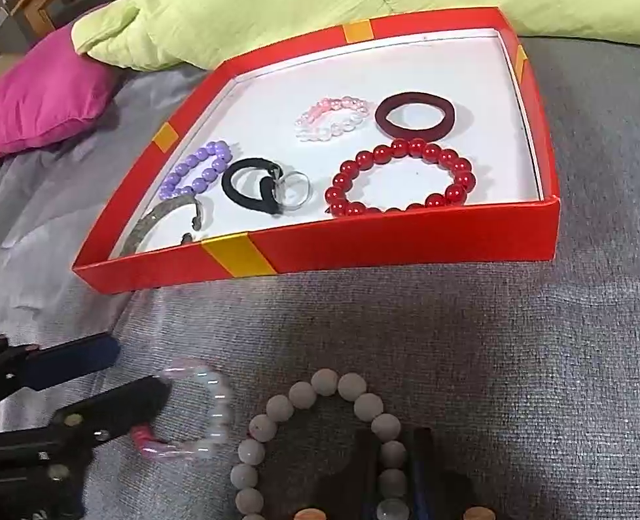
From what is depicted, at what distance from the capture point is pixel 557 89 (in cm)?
21.6

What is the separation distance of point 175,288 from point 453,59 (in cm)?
25.1

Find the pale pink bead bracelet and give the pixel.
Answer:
(277, 418)

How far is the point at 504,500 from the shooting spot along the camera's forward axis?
0.091m

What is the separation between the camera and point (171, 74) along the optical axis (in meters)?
0.507

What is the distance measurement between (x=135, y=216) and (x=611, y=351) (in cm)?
29.7

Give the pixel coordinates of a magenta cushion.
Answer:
(35,97)

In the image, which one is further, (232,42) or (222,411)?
(232,42)

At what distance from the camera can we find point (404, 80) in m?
0.266

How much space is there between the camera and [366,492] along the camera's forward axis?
0.080 m

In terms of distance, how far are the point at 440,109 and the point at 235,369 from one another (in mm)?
182

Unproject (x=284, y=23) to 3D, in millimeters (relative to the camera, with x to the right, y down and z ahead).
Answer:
(-47, -255, 378)

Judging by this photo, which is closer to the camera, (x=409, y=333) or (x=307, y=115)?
(x=409, y=333)

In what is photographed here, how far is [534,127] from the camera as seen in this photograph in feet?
0.544

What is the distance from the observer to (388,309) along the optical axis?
0.149 m

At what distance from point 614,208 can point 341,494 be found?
16.0 centimetres

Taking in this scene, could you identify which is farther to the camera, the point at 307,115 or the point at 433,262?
the point at 307,115

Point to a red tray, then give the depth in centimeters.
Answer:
(396, 248), 15.2 centimeters

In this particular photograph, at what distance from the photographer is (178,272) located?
19.9cm

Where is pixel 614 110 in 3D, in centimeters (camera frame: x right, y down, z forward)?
(17.3, -10.4, 18.9)
